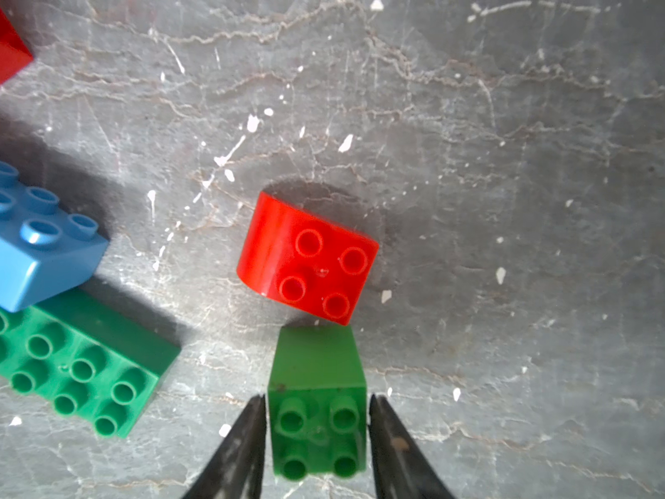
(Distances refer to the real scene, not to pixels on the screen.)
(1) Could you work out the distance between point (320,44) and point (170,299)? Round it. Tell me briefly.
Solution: About 11 centimetres.
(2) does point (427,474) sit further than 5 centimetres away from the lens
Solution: yes
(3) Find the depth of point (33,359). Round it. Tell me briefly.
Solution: 10 centimetres or so.
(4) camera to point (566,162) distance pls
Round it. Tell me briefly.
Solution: Around 12 centimetres.
